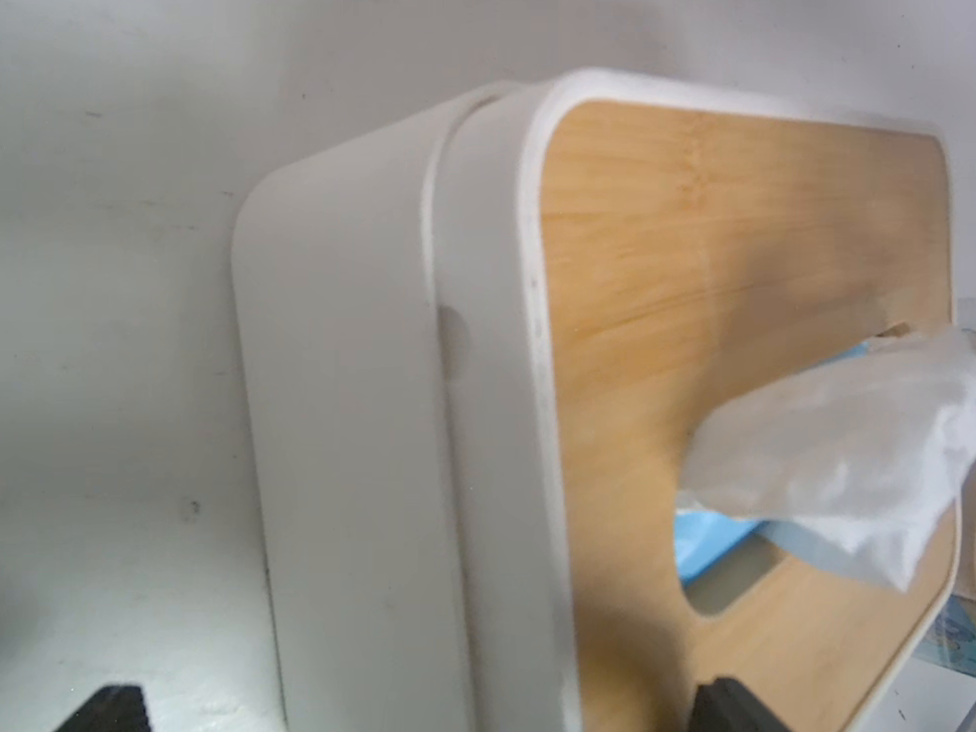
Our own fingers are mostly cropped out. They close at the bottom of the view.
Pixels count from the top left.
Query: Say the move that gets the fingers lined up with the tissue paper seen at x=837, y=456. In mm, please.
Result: Right: 59mm, then up: 30mm.
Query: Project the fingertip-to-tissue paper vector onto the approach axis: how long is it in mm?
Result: 16mm.
